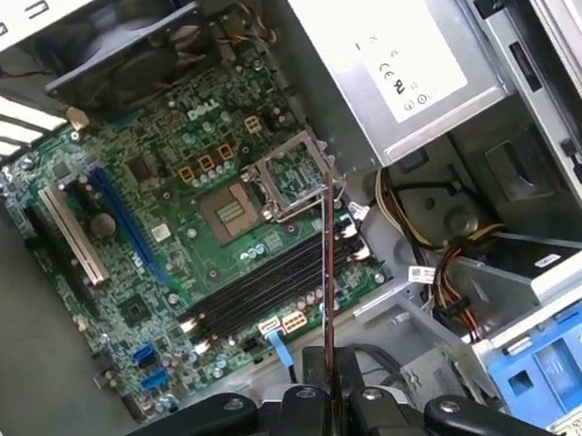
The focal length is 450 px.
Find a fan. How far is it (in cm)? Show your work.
Position in the image: (131, 46)
Edges: (49, 93), (197, 8)
Span in the image = sqrt((197 - 49)**2 + (93 - 8)**2) = 171 px
Real span ~ 8.7 cm
Depth = focal length * real span / span in the image = 450 * 8.7 / 171 = 22.9 cm
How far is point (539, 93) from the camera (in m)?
0.23
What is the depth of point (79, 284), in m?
0.37
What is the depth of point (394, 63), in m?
0.23
